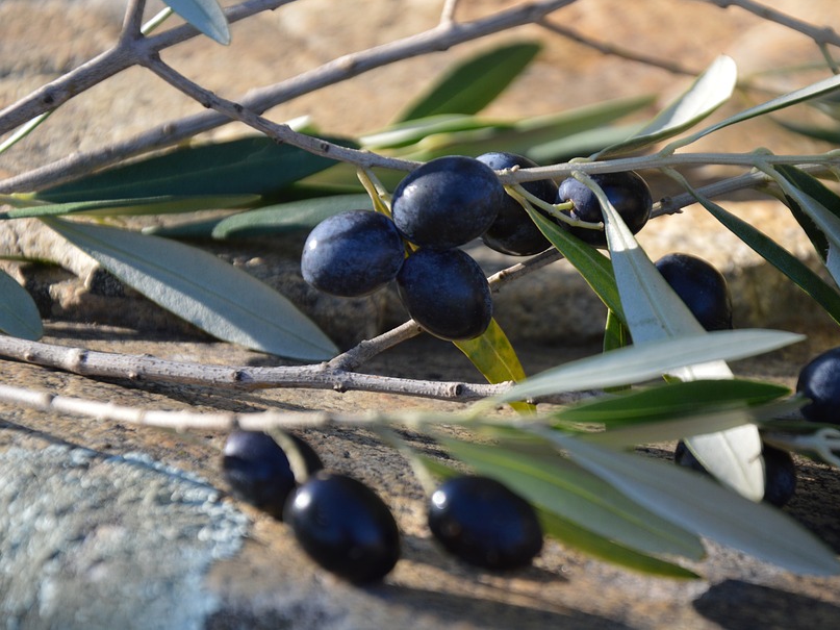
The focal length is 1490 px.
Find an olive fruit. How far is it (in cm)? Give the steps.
Pixel: (771, 472)
Endpoints: (673, 453), (797, 481)
Span in pixels = sqrt((797 - 673)^2 + (481 - 453)^2) = 127 px
Physical span: about 1.8 cm
Depth = focal length * physical span / span in pixels = 1490 * 1.8 / 127 = 21.1 cm
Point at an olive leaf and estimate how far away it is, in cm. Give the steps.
Pixel: (677, 322)
Endpoints: (577, 172), (758, 500)
Span in pixels = sqrt((758 - 577)^2 + (500 - 172)^2) = 375 px
Physical span: about 5.5 cm
Depth = focal length * physical span / span in pixels = 1490 * 5.5 / 375 = 21.9 cm
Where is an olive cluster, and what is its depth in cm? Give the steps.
Pixel: (442, 230)
Endpoints: (302, 274), (645, 186)
Span in pixels = sqrt((645 - 302)^2 + (274 - 186)^2) = 354 px
Physical span: about 5.2 cm
Depth = focal length * physical span / span in pixels = 1490 * 5.2 / 354 = 21.9 cm
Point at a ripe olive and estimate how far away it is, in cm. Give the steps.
Pixel: (484, 523)
Endpoints: (431, 497), (540, 550)
Span in pixels = sqrt((540 - 431)^2 + (550 - 497)^2) = 121 px
Physical span: about 1.5 cm
Depth = focal length * physical span / span in pixels = 1490 * 1.5 / 121 = 18.5 cm
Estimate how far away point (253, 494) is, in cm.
20.1
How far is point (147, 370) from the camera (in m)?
0.239
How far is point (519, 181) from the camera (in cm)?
23.4
